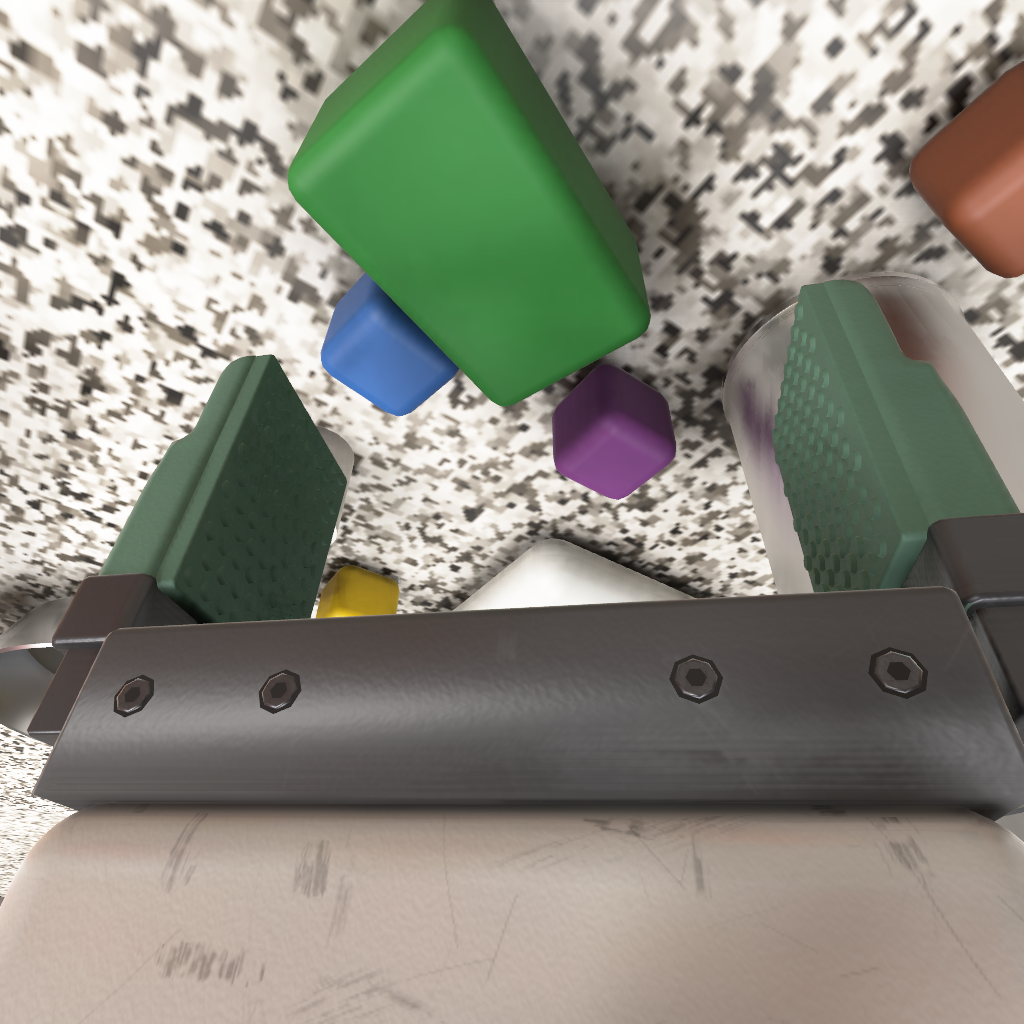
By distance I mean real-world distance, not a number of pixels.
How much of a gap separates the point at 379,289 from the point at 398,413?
3.4cm

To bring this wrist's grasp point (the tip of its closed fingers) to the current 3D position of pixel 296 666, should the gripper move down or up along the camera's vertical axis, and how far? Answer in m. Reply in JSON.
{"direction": "down", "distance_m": 0.040}

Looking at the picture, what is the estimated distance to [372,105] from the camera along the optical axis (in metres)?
0.110

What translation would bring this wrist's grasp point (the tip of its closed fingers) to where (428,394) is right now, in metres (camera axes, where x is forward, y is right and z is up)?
(0.044, -0.027, 0.009)

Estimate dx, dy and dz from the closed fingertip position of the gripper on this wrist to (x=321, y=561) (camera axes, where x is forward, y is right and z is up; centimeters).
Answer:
(0.6, -4.5, -3.3)

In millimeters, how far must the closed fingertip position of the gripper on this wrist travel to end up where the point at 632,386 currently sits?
73

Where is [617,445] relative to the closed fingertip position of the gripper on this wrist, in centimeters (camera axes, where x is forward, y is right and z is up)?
(5.6, 2.6, -0.4)

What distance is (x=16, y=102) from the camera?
14.6cm

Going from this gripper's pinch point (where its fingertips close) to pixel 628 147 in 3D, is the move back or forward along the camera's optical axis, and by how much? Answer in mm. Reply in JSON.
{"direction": "forward", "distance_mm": 22}

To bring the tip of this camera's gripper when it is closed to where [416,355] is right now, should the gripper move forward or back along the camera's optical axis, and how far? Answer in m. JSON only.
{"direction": "forward", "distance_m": 0.033}

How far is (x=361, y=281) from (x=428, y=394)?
3.4 cm

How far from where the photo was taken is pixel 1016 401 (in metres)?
0.147

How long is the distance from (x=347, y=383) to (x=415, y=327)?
1.00 inches

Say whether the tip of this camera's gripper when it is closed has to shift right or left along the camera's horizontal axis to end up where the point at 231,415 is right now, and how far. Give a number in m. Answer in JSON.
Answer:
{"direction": "left", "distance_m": 0.054}

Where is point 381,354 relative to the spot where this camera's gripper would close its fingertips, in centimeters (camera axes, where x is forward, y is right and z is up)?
(3.2, -3.7, 1.7)

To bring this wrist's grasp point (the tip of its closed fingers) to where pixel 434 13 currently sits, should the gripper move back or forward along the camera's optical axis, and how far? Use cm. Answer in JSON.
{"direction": "back", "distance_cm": 1.8}

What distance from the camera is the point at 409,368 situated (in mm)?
165

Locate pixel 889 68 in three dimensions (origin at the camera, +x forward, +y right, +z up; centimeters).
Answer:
(13.8, 8.1, 9.5)

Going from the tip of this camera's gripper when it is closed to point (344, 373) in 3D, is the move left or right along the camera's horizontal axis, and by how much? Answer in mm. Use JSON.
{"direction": "left", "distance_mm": 48}

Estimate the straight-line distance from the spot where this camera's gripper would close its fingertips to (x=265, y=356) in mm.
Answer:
52
